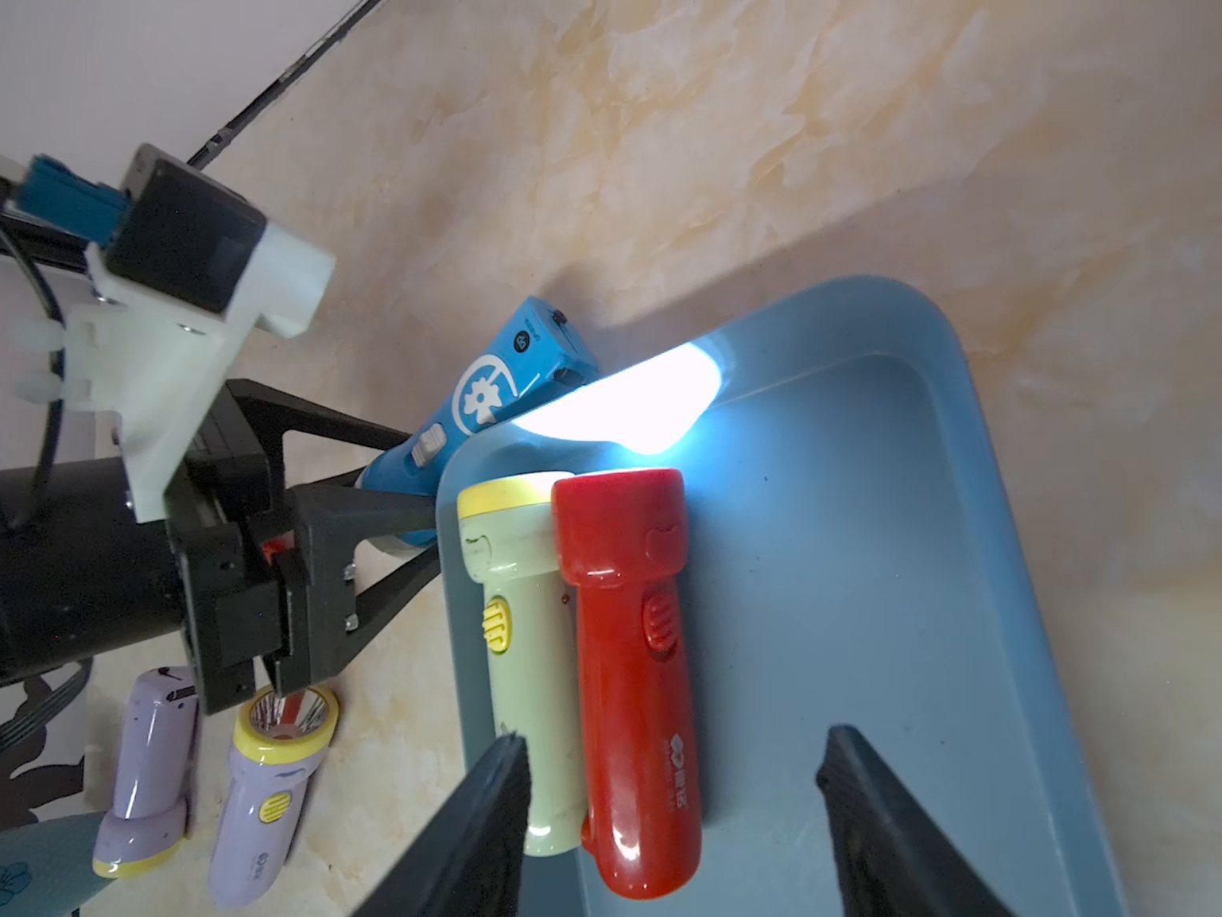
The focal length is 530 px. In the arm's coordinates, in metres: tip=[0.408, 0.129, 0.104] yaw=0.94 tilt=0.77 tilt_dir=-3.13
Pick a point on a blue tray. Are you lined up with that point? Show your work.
Blue tray: pixel (857, 594)
Where the gripper would land if lowered straight down: (824, 660)
Gap right in the picture ~ 0.011 m
Gap up in the picture ~ 0.020 m
Picture right, in the arm's axes = (cos(yaw), sin(yaw)) = (cos(0.94), sin(0.94)) = (0.590, 0.808)
Picture up, in the arm's axes = (-sin(yaw), cos(yaw)) = (-0.808, 0.590)
Move = gap right * picture right + gap up * picture up = 0.011 * (0.590, 0.808) + 0.020 * (-0.808, 0.590) = (-0.010, 0.021) m
Target = tip + move = (0.408, 0.129) + (-0.010, 0.021) = (0.398, 0.150) m
Length of the move = sqrt((-0.010)**2 + 0.021**2) = 0.023 m
Lined up (within 0.02 m)? 0.023 >= 0.02, so no
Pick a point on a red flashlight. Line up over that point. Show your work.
Red flashlight: pixel (618, 514)
Where the gripper would land if lowered straight down: (824, 660)
Gap right in the picture ~ -0.052 m
Gap up in the picture ~ 0.044 m
Picture right, in the arm's axes = (cos(yaw), sin(yaw)) = (cos(0.94), sin(0.94)) = (0.590, 0.808)
Picture up, in the arm's axes = (-sin(yaw), cos(yaw)) = (-0.808, 0.590)
Move = gap right * picture right + gap up * picture up = -0.052 * (0.590, 0.808) + 0.044 * (-0.808, 0.590) = (-0.066, -0.016) m
Target = tip + move = (0.408, 0.129) + (-0.066, -0.016) = (0.342, 0.113) m
Length of the move = sqrt((-0.066)**2 + (-0.016)**2) = 0.068 m
Lined up before the move (within 0.02 m)? 0.068 >= 0.02, so no
